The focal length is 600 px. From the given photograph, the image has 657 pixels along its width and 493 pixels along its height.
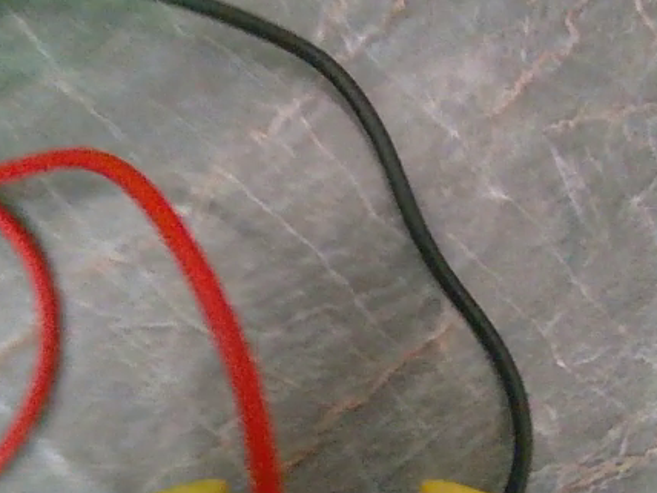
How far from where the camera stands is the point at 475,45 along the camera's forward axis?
0.358 ft

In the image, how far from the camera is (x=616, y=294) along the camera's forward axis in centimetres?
10.6

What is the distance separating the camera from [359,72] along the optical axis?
0.11 m

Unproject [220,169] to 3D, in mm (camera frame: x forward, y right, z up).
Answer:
(111, -20, 14)

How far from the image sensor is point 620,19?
0.354 feet

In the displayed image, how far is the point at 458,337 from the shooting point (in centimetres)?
10.8

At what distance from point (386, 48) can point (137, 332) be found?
2.72 inches

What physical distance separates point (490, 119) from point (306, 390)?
5.9 cm

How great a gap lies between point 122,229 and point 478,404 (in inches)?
2.87

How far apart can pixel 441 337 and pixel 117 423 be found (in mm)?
63

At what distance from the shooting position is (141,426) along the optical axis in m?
0.11

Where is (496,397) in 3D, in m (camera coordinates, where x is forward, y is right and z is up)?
(0.107, 0.030, -0.027)

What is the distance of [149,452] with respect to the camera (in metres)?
0.11

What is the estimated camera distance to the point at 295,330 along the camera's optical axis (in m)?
0.11

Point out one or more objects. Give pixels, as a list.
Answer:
- red cable (243, 364)
- black cable (441, 274)
